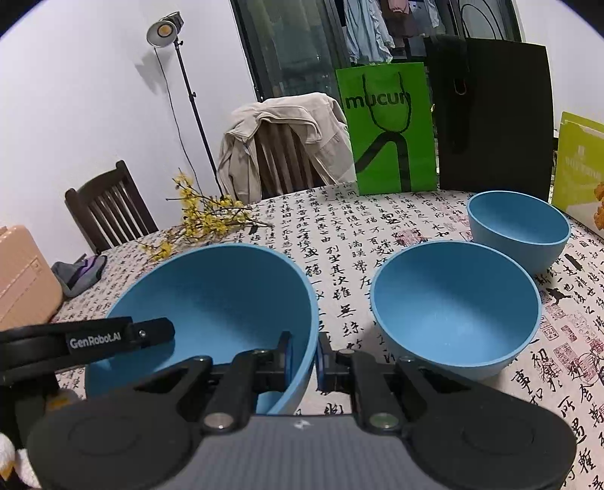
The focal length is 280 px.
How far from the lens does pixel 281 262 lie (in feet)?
0.541

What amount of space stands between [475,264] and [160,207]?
1.562 meters

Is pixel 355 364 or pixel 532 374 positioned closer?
pixel 355 364

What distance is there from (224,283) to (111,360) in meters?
0.097

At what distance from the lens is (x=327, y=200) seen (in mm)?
611

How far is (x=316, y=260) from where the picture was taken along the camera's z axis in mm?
428

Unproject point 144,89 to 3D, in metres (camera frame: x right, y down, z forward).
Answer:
(-0.981, -1.131, 1.255)

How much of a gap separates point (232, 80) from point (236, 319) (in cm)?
189.9

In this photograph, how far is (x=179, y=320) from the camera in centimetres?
19.3

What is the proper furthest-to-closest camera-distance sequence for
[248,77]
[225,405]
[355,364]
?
[248,77] > [355,364] > [225,405]

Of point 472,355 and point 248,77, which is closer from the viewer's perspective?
point 472,355

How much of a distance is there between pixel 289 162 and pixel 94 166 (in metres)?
0.896

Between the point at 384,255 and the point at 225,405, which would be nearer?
the point at 225,405

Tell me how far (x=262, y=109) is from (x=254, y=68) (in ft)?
2.761

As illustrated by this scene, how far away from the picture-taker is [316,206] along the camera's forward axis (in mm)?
598

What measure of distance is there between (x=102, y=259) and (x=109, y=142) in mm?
727

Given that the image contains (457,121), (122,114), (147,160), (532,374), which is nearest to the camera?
(532,374)

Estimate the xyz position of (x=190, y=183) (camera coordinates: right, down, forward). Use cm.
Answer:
(-27.6, -21.9, 63.0)

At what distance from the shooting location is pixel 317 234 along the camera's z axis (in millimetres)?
495

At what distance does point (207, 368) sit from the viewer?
3.30 inches

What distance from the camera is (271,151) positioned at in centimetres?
122.6

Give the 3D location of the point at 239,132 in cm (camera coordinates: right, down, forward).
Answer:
(-28.2, -62.3, 111.2)

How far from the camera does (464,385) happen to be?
0.064 meters
